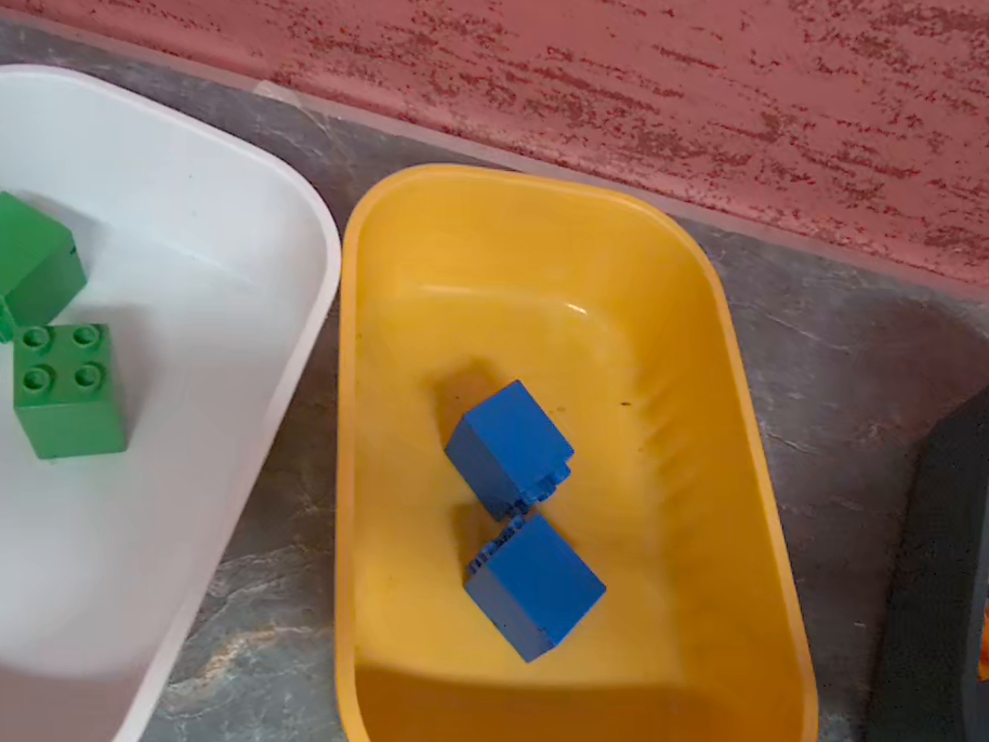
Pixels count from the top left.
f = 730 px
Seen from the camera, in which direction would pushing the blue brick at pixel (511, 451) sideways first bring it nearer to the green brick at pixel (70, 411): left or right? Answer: left
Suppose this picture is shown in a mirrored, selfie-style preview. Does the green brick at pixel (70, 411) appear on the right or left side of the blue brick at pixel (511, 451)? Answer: right
